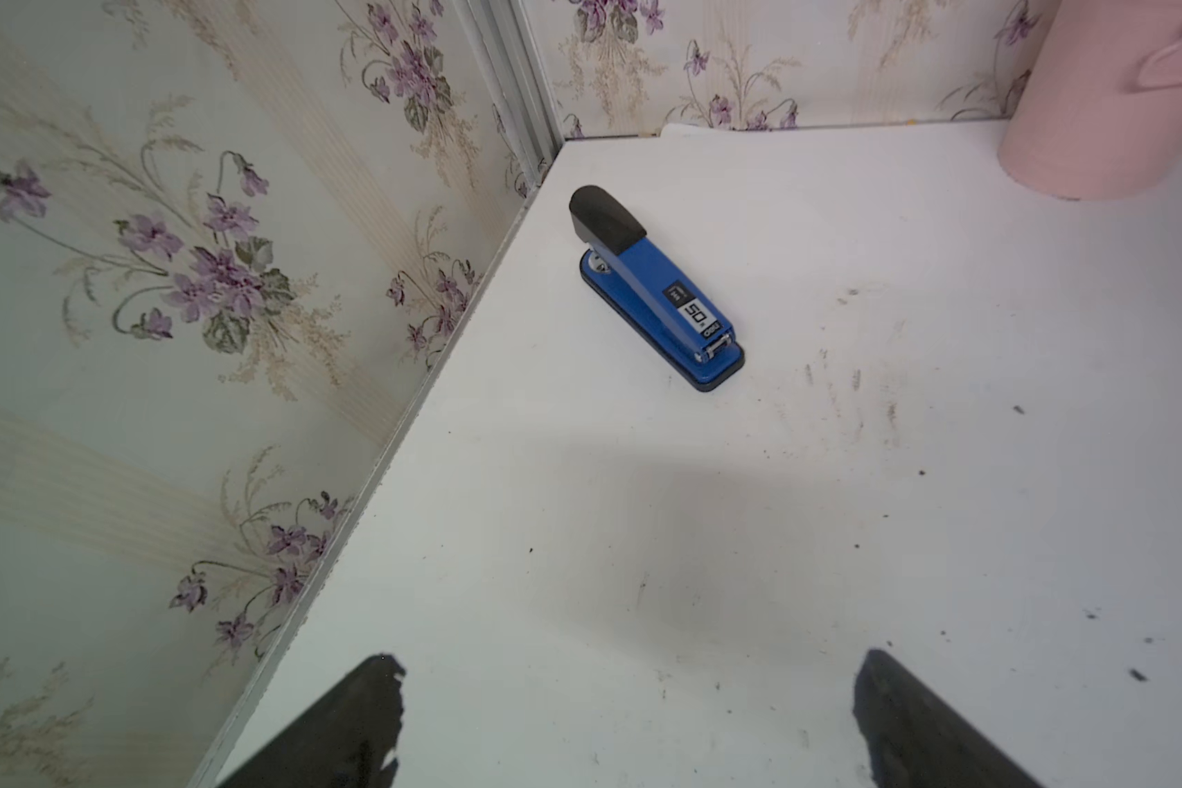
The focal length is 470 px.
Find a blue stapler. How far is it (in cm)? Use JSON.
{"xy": [647, 290], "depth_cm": 27.2}
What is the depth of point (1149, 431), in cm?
21.6
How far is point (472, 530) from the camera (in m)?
0.270
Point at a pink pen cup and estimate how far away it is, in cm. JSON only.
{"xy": [1137, 64], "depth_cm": 23.6}
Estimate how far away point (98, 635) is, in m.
0.237
